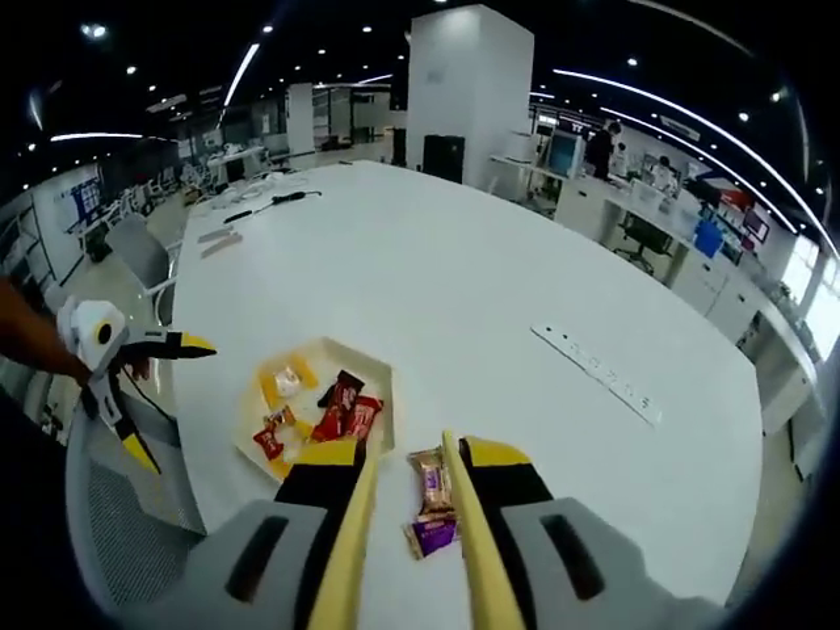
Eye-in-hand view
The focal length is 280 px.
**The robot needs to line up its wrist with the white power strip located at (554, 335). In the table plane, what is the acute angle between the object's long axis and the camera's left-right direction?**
Approx. 46 deg.

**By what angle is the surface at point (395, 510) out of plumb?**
Approx. 90 deg.

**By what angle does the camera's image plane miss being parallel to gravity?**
Approx. 41 deg.

